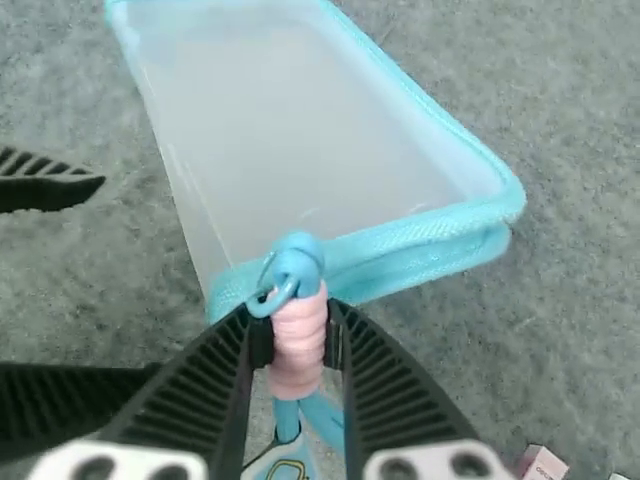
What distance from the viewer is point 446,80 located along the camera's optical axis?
0.968 feet

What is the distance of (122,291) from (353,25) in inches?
8.03

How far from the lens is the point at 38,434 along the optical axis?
96 mm

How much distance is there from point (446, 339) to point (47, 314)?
0.207m

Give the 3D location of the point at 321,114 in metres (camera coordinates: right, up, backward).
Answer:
(-0.005, 0.074, -0.264)

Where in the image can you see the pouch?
(301,161)

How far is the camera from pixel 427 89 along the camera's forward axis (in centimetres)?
29.1

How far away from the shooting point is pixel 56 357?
0.721 ft

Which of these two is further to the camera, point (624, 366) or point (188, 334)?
point (624, 366)

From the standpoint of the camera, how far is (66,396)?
10.3 centimetres

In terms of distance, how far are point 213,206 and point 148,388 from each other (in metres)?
0.160

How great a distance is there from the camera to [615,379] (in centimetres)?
25.8

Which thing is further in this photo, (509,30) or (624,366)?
(509,30)

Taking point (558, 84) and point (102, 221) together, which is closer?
point (102, 221)

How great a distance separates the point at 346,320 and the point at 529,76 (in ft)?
0.878

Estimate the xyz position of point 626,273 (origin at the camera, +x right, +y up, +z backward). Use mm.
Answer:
(182, -20, -277)

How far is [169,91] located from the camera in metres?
0.259

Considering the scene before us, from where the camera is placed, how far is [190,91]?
10.25 inches
